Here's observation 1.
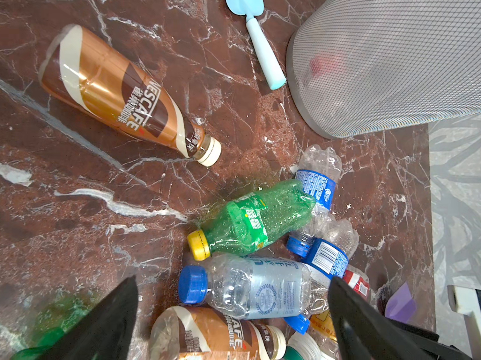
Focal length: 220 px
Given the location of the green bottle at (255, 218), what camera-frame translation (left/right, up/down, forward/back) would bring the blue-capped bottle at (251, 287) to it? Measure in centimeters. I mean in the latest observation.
0.6 right, 6.5 up and 1.2 forward
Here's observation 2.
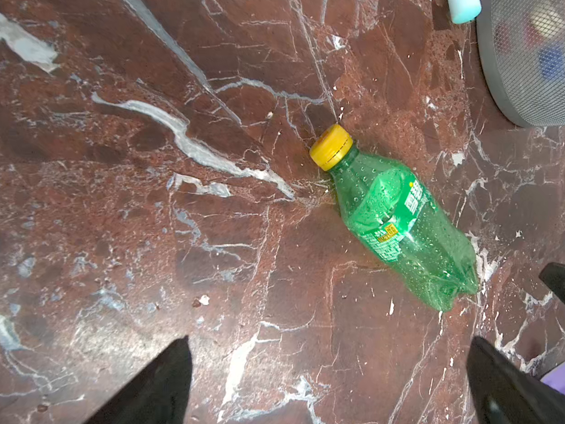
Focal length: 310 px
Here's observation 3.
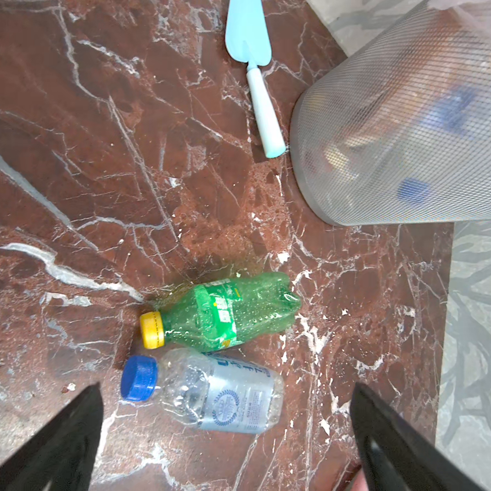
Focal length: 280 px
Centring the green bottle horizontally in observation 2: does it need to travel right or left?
left
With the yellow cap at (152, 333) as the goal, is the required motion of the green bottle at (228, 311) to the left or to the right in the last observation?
left
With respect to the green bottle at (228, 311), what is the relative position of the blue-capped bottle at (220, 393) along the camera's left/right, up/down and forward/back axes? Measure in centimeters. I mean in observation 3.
0.7 left, 6.5 down and 0.9 back
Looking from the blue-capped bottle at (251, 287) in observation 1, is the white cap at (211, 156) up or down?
up
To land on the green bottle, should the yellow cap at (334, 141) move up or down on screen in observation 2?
down
